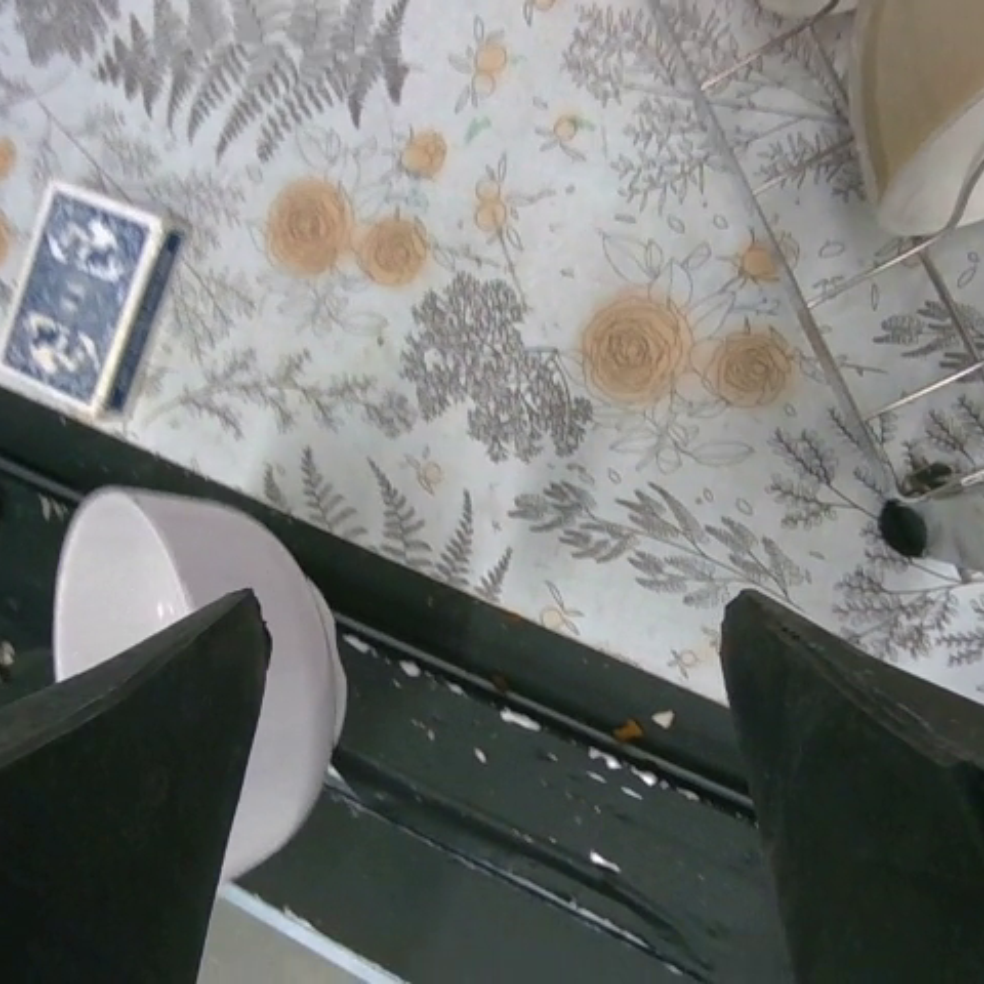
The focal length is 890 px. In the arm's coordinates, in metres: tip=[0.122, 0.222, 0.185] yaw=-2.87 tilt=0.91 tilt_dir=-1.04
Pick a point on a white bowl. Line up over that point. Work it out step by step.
White bowl: at (968, 62)
Spot straight below the gripper: (654, 551)
Error right in the image ~ 0.083 m
Error up in the image ~ 0.108 m
Image right, in the arm's axes = (cos(yaw), sin(yaw)) = (cos(-2.87), sin(-2.87)) = (-0.963, -0.268)
Image up, in the arm's axes = (-sin(yaw), cos(yaw)) = (0.268, -0.963)
Move = error right * image right + error up * image up = 0.083 * (-0.963, -0.268) + 0.108 * (0.268, -0.963) = (-0.051, -0.126) m
Goal = tip + move = (0.122, 0.222) + (-0.051, -0.126) = (0.071, 0.096) m
Distance to move = sqrt((-0.051)**2 + (-0.126)**2) = 0.136 m
Already lined up (within 0.02 m)? 0.136 >= 0.02, so no
